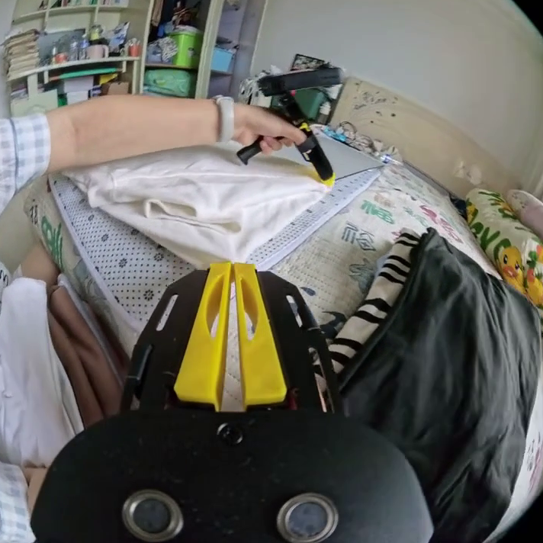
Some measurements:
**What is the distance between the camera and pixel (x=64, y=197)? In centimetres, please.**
Estimated at 25.3 centimetres.

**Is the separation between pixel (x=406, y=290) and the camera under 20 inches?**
yes

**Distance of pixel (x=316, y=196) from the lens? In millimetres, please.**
437 millimetres, roughly.

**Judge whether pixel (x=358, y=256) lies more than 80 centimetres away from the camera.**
no

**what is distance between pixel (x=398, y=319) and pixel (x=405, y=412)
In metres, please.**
Somewhere around 0.089 metres.

